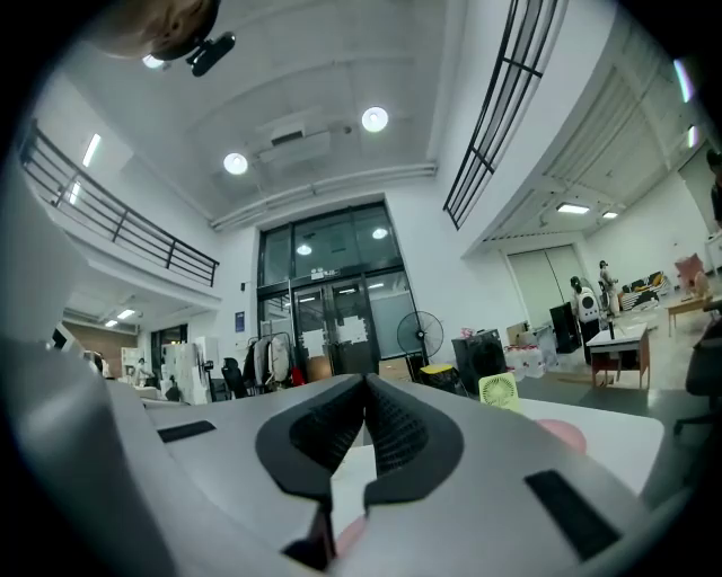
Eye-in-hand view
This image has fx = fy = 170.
**Question:** what is distance of pixel 403,299 to the camera
Use feet. Number only.
**Answer:** 13.1

**Question:** Depth reading at pixel 498,186? Use feet. Number only.
**Answer:** 6.9

**Question:** Measure the straight-line distance from pixel 220,354 to pixel 498,186. Use feet. Number only.
**Answer:** 23.1

**Question:** Tell me the distance from the viewpoint to pixel 394,329. Use feet. Number only.
**Answer:** 12.6

**Question:** Work out how far pixel 501,326 is from pixel 394,329. Use feet. Number only.
**Answer:** 8.2

**Question:** What depth would a depth sensor at the camera report for pixel 220,354? Use feet. Number only.
**Answer:** 11.9

**Question:** the depth at pixel 323,269? Use feet. Number only.
**Answer:** 14.4

